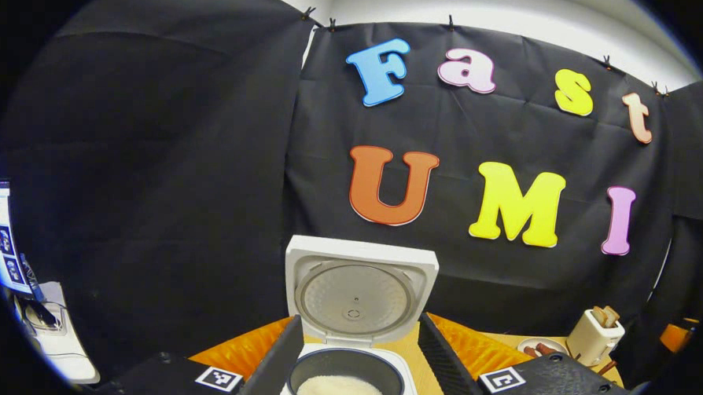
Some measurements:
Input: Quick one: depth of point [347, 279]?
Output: 354 millimeters.
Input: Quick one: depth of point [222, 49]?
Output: 632 millimeters.
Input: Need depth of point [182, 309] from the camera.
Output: 625 millimeters.
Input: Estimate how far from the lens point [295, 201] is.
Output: 949 millimeters.
